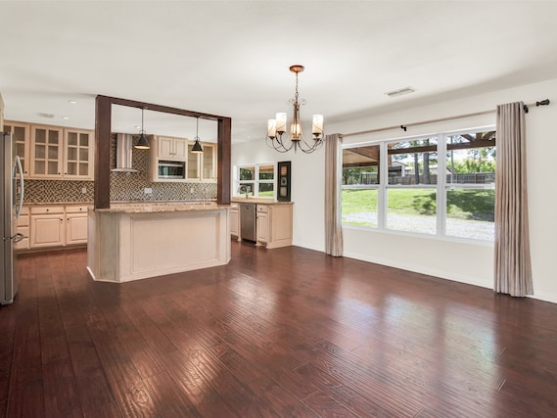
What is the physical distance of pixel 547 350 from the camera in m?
2.41

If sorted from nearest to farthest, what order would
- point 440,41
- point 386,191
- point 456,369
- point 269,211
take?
point 456,369
point 440,41
point 386,191
point 269,211

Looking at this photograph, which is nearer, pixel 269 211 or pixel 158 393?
pixel 158 393

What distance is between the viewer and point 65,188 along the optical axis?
6.63m

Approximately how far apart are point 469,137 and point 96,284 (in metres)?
5.30

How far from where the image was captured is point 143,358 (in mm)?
2254

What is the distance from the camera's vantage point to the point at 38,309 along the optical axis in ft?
10.4

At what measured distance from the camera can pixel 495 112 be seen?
3.91 metres

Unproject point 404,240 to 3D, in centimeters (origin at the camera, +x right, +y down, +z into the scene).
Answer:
(200, 49, 495)

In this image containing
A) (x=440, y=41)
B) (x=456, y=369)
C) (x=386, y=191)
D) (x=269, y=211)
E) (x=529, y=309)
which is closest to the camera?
(x=456, y=369)

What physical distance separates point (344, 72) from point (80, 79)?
3.03 meters

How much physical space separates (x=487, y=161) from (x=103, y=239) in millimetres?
5188

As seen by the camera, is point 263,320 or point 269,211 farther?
point 269,211

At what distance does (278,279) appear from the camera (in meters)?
4.29

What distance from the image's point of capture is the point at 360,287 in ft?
13.0

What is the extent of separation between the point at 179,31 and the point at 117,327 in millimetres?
2561

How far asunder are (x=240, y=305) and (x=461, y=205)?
334 centimetres

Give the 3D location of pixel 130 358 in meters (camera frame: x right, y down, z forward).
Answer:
(-1.05, 1.07, 2.25)

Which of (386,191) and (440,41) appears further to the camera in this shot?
(386,191)

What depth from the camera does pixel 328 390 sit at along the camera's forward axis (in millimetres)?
1915

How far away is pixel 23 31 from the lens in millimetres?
2626

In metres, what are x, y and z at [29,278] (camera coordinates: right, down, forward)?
(-3.32, 0.93, 4.25)

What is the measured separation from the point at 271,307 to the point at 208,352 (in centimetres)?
100
